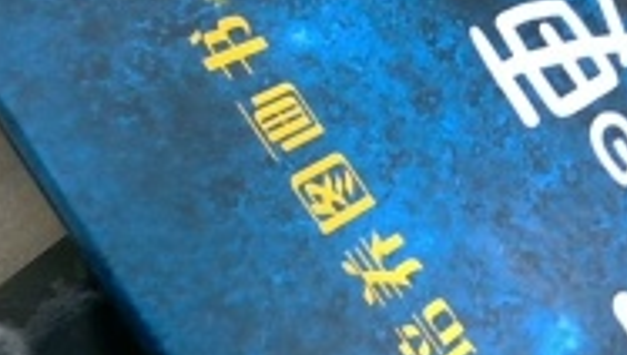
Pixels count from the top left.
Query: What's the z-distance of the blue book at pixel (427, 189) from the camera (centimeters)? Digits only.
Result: 8.0
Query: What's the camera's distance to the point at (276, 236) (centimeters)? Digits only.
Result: 7.4
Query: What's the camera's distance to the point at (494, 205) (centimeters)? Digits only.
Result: 8.1
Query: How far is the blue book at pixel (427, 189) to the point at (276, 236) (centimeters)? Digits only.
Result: 1.8
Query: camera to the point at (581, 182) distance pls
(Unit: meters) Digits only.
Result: 0.085
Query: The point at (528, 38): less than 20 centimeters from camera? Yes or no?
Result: yes
